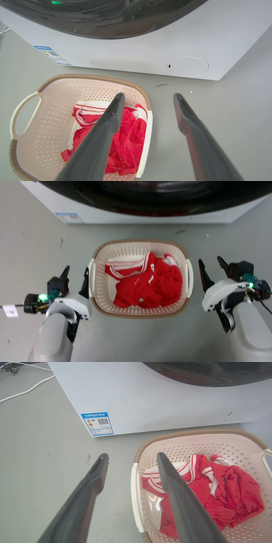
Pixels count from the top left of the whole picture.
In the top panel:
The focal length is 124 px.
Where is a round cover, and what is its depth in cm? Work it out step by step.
Pixel: (187, 66)
Edges: (166, 65), (208, 68)
Span in the image = sqrt((208 - 166)**2 + (68 - 65)**2) = 42 px
Physical span ~ 12.2 cm
Distance from the camera = focal length * physical span / span in the image = 124 * 12.2 / 42 = 36.0 cm
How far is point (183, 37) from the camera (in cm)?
27.0
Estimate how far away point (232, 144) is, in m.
0.348
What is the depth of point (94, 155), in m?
0.066
